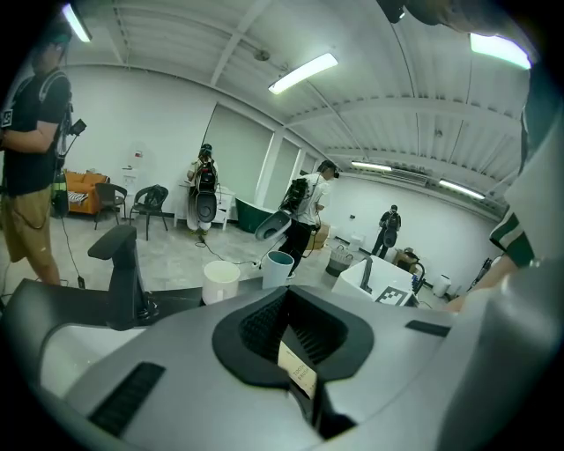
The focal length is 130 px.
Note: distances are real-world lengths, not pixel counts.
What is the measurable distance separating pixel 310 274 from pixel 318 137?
11.943 feet

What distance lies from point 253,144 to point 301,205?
2.48 m

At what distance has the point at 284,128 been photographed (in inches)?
122.75

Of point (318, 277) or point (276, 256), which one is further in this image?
point (318, 277)

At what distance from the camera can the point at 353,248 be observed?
4.18m

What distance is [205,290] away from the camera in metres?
0.26

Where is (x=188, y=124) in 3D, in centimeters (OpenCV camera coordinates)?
(-183.3, -191.3, 188.5)

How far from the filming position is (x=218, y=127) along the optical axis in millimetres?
2308

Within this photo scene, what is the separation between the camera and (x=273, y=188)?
367.9 centimetres

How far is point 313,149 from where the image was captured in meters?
3.96

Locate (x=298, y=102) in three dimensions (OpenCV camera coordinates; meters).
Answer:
(0.306, -2.443, 2.126)

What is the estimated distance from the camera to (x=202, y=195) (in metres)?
1.74

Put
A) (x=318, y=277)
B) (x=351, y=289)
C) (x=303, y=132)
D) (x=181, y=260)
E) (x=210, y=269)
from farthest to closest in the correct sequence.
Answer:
1. (x=303, y=132)
2. (x=318, y=277)
3. (x=181, y=260)
4. (x=351, y=289)
5. (x=210, y=269)

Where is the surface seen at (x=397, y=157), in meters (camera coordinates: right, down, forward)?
(2.719, -1.572, 2.373)

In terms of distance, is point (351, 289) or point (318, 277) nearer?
point (351, 289)

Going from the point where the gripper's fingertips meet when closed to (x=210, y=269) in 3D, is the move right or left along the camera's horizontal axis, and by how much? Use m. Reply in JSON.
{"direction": "left", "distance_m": 0.173}

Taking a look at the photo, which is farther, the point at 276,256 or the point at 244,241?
the point at 244,241

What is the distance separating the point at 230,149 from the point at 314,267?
3033 millimetres

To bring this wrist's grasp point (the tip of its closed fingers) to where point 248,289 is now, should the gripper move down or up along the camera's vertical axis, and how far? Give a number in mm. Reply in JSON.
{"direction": "down", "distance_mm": 145}

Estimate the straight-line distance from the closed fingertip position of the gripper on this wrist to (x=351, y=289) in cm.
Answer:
107.2

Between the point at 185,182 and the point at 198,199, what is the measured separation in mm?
572

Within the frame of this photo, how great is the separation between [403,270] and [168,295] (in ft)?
7.95

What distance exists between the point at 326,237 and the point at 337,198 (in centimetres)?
259.7

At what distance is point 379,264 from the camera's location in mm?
1680

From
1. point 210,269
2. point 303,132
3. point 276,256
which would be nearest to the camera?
point 210,269

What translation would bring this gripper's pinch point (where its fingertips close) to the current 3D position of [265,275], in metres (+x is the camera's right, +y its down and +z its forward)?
(-0.059, 0.100, 0.264)

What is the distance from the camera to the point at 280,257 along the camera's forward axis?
40.4cm
